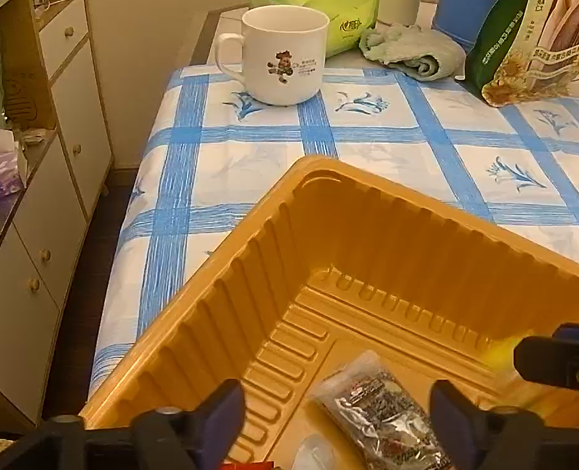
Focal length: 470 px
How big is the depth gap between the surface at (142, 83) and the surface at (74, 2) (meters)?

0.282 meters

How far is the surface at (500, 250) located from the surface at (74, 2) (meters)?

1.119 meters

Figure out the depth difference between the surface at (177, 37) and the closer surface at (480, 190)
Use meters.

0.774 meters

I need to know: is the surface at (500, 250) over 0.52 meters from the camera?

no

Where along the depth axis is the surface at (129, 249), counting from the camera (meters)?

0.318 meters

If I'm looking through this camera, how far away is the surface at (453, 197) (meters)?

0.365 meters

